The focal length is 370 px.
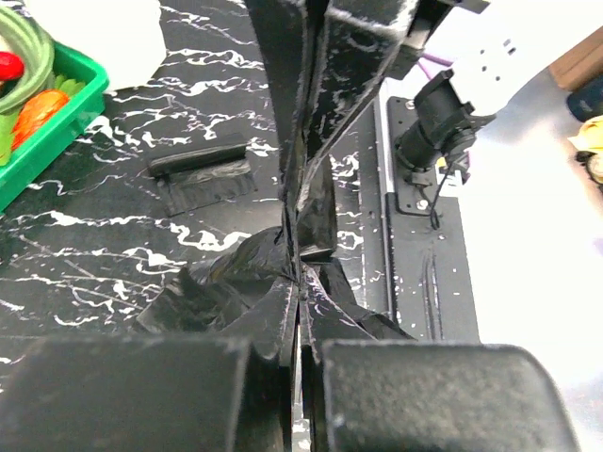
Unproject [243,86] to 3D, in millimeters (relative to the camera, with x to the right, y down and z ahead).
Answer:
(-85, -206, 525)

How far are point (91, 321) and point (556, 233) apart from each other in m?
0.672

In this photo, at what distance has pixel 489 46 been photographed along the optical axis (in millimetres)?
374

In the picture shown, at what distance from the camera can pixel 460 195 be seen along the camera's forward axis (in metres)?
0.562

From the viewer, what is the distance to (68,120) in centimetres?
38.6

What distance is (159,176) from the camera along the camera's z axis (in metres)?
0.449

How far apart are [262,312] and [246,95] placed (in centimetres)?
48.1

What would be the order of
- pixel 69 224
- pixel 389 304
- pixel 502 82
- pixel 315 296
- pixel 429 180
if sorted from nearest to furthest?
1. pixel 315 296
2. pixel 502 82
3. pixel 69 224
4. pixel 389 304
5. pixel 429 180

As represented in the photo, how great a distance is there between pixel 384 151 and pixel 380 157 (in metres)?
0.013

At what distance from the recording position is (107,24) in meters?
0.400

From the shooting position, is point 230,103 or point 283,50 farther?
point 230,103

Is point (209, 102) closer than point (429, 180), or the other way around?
point (209, 102)

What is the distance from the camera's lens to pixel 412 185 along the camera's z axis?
0.534m

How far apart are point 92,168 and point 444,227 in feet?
1.538

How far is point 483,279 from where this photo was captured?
0.524m

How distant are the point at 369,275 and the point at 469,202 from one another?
0.688 feet

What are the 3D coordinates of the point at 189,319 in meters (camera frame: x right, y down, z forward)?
(-0.125, 0.100, 0.405)

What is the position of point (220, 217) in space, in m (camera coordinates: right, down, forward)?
(-0.102, -0.015, 0.453)

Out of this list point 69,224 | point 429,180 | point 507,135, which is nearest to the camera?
point 69,224

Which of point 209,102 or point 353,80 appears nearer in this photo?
point 353,80

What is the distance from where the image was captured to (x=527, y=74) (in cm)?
36.3

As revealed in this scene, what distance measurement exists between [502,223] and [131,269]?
530 mm

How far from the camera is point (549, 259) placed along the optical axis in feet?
1.865
